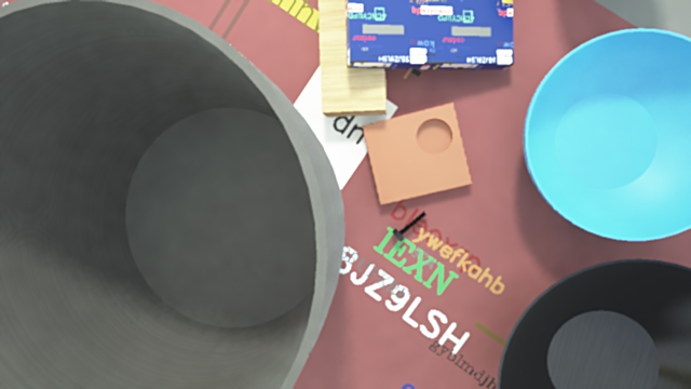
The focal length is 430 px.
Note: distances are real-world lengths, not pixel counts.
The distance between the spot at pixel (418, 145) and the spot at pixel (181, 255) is 7.6 inches.
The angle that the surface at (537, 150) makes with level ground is 42°.
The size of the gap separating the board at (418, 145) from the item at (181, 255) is 1.0 inches.
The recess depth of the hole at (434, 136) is 0.2 inches.
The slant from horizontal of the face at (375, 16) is 15°.
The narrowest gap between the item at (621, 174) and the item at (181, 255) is 4.4 inches.
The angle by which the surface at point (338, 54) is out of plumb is 90°.
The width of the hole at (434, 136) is 1.0 inches.
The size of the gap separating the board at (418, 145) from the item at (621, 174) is 1.5 inches.
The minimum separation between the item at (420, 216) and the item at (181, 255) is 1.4 inches.
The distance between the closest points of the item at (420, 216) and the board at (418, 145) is 0.4 inches.
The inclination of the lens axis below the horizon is 83°.
